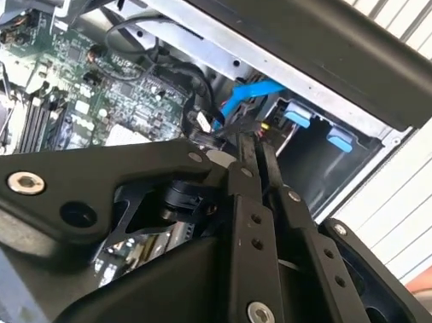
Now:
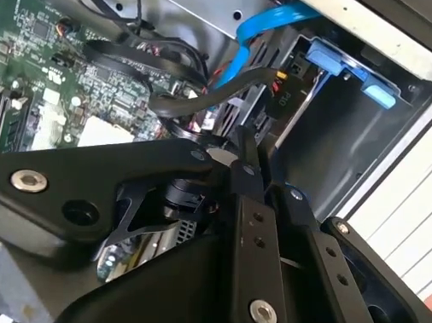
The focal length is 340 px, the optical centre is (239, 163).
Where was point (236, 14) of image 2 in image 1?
[235, 62]
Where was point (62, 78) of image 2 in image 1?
[91, 93]
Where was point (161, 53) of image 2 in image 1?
[175, 75]
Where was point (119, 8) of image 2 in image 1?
[140, 34]
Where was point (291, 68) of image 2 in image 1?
[273, 119]
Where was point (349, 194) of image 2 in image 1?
[318, 212]
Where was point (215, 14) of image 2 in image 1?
[218, 61]
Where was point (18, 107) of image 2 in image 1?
[55, 117]
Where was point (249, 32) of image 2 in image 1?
[240, 96]
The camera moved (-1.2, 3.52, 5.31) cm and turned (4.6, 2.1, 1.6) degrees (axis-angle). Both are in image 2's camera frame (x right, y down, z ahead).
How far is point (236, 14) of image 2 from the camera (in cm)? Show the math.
In image 1: (235, 62)
Lens distortion: small
With the camera's turn undone = (235, 62) rotated by (-4.6, -2.1, -1.6) degrees = (220, 91)
Shift in y = 91 - 14 = 77 px
Pixels from centre = 91 - 163 = -72 px
Depth = (focal length · move down - pixels from centre · move ahead) / shift = (340 · 3.52 - (-72) · 5.31) / 77 = (1196.8 - (-382.32)) / 77 = 1579.12 / 77 = 20.5 cm
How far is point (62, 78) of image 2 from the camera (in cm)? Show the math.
In image 1: (91, 93)
Lens distortion: small
With the camera's turn undone = (91, 93) rotated by (-4.6, -2.1, -1.6) degrees = (76, 124)
Shift in y = 124 - 78 = 46 px
Pixels from centre = 124 - 163 = -39 px
Depth = (focal length · move down - pixels from centre · move ahead) / shift = (340 · 3.52 - (-39) · 5.31) / 46 = (1196.8 - (-207.09)) / 46 = 1403.89 / 46 = 30.5 cm
